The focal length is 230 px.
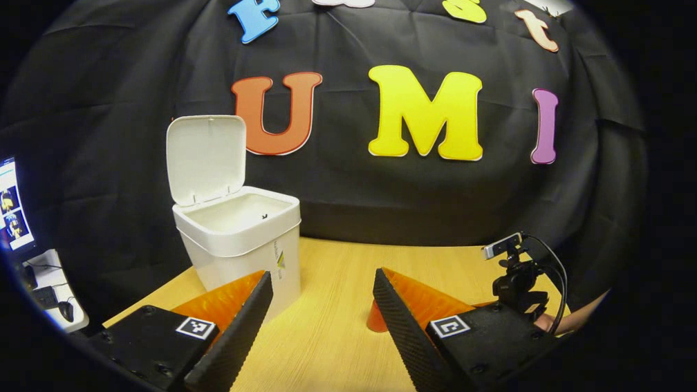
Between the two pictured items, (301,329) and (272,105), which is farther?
(272,105)

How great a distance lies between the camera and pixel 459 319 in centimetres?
7.3

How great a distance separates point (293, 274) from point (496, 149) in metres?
0.694

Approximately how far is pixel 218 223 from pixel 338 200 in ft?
1.174

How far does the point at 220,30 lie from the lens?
1.704 ft

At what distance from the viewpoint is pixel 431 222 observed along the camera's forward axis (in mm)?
684

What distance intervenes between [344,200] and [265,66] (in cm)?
57.2

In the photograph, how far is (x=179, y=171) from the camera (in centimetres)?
32.2

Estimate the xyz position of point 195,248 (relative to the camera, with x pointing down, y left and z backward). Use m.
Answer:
(0.114, 0.272, -0.320)

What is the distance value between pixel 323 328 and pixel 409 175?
512mm

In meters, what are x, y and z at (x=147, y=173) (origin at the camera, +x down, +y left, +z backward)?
(-0.082, 0.730, -0.556)

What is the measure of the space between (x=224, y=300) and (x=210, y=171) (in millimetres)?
393

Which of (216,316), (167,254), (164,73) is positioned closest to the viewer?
(216,316)

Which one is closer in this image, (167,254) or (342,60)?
(342,60)

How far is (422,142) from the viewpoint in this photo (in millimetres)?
594

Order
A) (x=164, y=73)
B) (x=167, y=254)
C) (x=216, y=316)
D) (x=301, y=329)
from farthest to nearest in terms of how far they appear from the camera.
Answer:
(x=167, y=254) → (x=164, y=73) → (x=301, y=329) → (x=216, y=316)

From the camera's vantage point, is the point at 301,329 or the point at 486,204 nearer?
the point at 301,329

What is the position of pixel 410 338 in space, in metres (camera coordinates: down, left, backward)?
(0.073, -0.030, -0.078)

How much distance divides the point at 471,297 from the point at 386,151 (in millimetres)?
540

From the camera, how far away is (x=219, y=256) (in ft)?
0.937

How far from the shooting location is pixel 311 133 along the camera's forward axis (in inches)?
24.47

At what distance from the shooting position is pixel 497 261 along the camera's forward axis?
625 millimetres

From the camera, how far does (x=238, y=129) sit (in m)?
0.430
